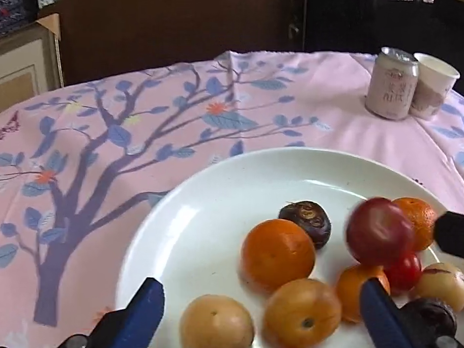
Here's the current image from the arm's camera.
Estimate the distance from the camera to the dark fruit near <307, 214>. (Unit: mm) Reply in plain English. 212 mm from the camera.
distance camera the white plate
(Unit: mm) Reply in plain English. Around 207 mm.
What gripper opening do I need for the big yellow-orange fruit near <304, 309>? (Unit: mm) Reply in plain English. My estimate is 46 mm.
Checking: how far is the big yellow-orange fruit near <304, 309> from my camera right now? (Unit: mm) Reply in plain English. Estimated at 153 mm.
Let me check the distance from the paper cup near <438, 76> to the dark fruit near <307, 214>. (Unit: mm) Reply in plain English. Just about 299 mm.
